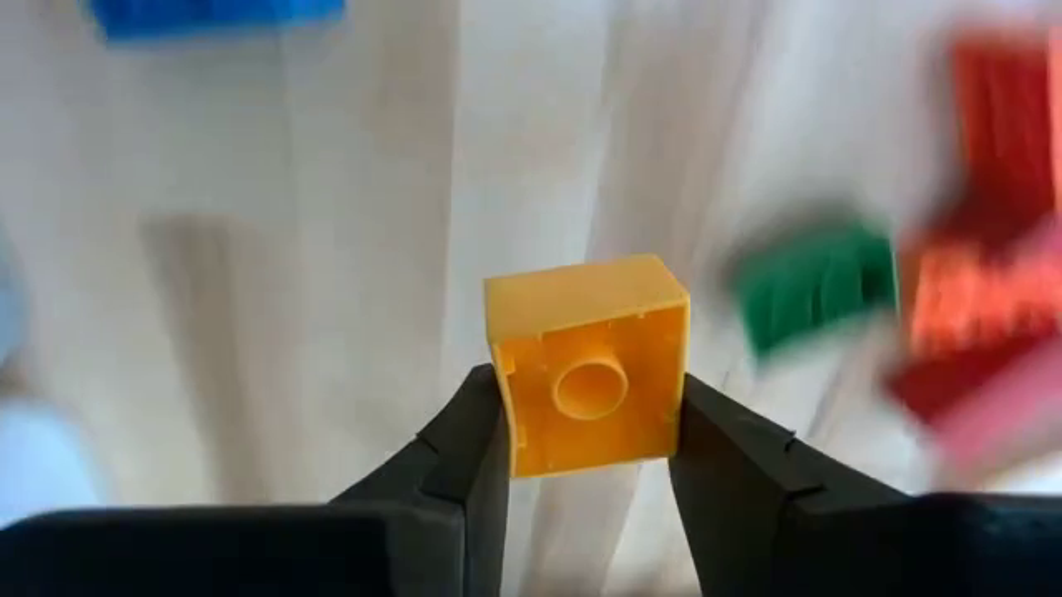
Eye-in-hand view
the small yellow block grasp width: 31 millimetres
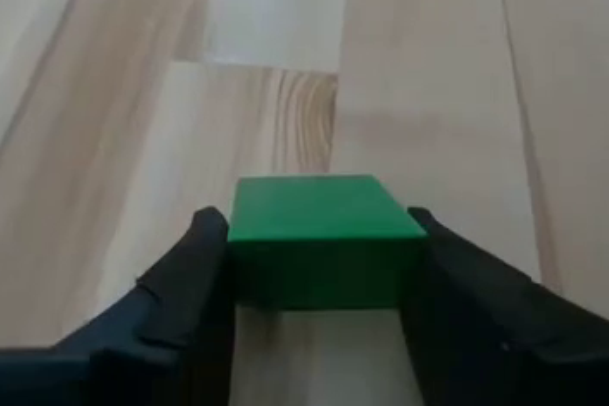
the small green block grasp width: 31 millimetres
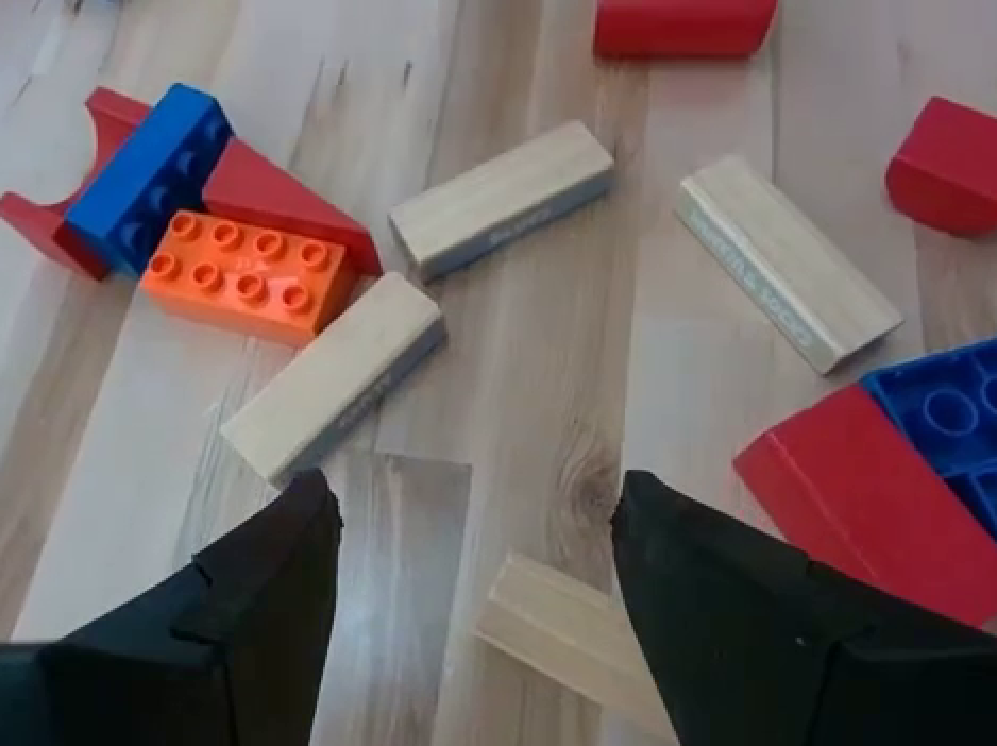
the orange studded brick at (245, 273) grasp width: 33 millimetres
